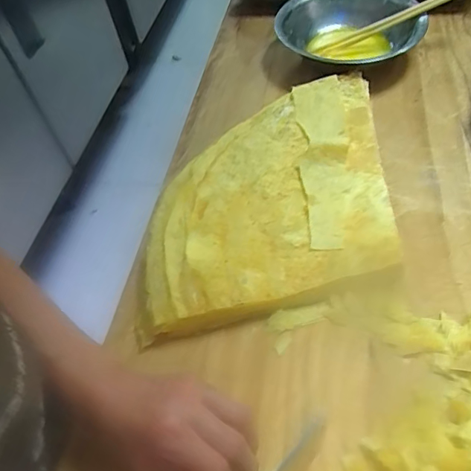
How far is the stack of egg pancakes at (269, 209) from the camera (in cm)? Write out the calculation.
Opposite edges: (143, 253), (386, 183)
Actual size: about 25.8 cm
Apparent size = sqrt((386 - 143)^2 + (253 - 183)^2) = 253 px
Focal length: about 450 px
Depth = focal length * actual size / apparent size = 450 * 25.8 / 253 = 45.9 cm
